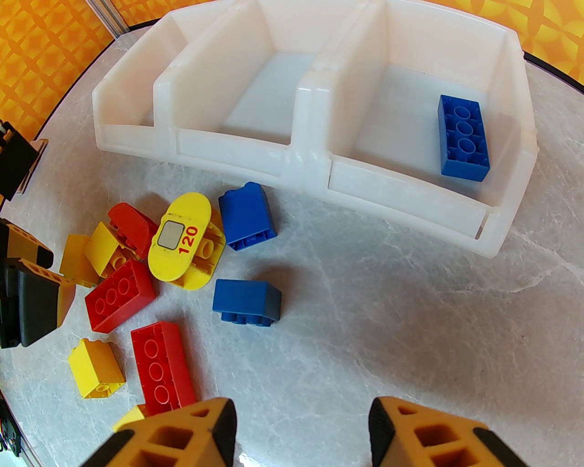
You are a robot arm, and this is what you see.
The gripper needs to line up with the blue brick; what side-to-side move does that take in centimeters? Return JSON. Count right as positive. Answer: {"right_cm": 11.4}
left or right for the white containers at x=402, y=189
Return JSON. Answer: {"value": "right"}
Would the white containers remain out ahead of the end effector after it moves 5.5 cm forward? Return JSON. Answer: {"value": true}
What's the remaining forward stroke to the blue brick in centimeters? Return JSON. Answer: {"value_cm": 13.3}
